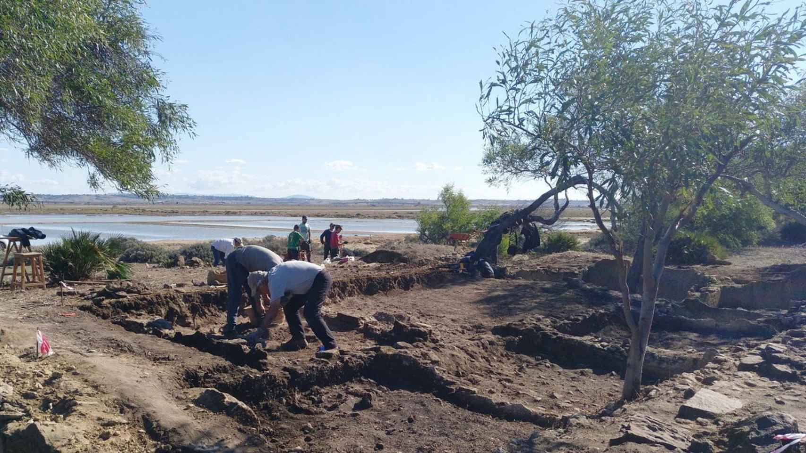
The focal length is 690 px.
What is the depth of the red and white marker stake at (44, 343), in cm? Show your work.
Edges: (39, 329), (39, 357)
Physical size ≈ 29.5 cm
Size in pixels = 357 - 329 = 28 px
Distance = focal length × physical size / size in pixels = 690 × 29.5 / 28 = 727.0 cm
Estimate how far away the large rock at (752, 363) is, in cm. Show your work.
Edges: (739, 361), (764, 361)
Physical size ≈ 31.5 cm
Size in pixels = 764 - 739 = 25 px
Distance = focal length × physical size / size in pixels = 690 × 31.5 / 25 = 869.4 cm
